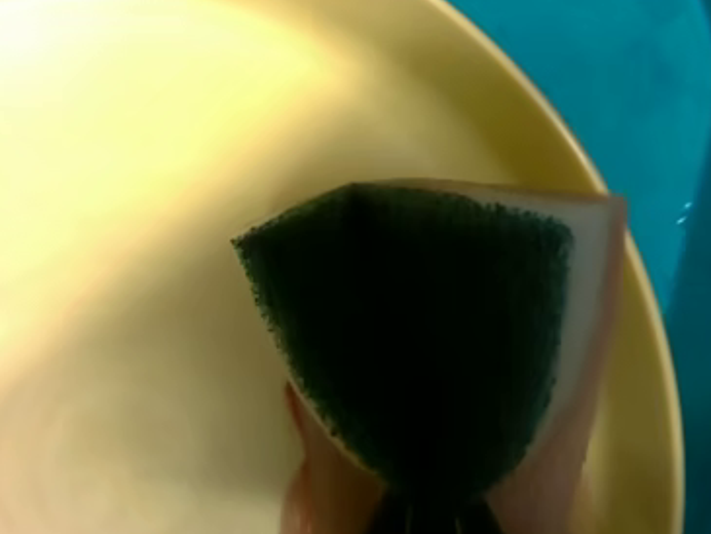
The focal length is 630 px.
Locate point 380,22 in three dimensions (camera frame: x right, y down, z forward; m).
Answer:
(0.004, -0.039, 0.103)

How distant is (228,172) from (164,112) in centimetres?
1.5

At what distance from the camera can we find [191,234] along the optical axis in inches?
4.53

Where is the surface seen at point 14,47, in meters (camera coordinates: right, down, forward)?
(-0.058, -0.038, 0.117)

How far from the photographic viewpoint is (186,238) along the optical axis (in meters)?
0.12

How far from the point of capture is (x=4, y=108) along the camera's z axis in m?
0.12

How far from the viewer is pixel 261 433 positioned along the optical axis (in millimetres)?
116

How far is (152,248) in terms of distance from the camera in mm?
116

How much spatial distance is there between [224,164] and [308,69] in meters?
0.02

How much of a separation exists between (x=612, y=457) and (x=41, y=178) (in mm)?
112

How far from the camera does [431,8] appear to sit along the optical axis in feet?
0.32

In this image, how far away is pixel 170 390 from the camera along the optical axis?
119 millimetres

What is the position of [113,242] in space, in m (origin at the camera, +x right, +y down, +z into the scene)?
(-0.042, -0.004, 0.117)

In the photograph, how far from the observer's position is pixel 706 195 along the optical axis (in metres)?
0.11

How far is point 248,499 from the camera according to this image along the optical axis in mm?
118

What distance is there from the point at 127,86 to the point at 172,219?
0.078 ft

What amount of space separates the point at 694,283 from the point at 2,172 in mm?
127

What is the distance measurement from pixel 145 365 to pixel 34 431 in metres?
0.02
